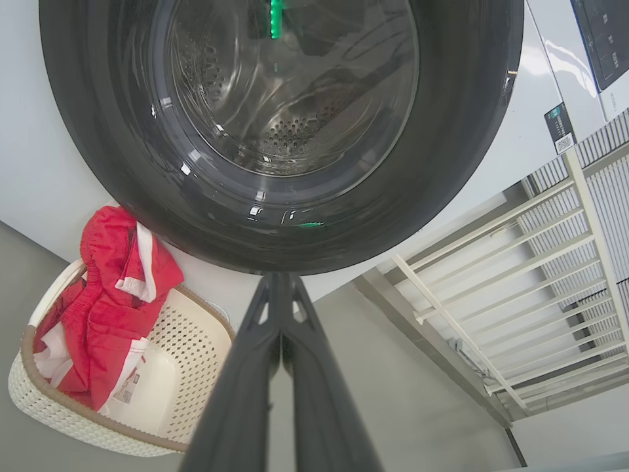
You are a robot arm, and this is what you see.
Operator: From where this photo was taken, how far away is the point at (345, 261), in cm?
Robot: Roughly 47.7 cm.
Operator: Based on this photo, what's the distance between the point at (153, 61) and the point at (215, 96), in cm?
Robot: Roughly 8.4 cm.
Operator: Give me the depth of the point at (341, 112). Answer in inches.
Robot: Roughly 16.7 in.
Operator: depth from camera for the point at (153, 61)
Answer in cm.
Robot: Roughly 36.5 cm.
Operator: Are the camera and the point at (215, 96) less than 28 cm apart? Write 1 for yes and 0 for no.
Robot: 0
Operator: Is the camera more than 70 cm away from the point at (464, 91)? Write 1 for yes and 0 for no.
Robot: 0
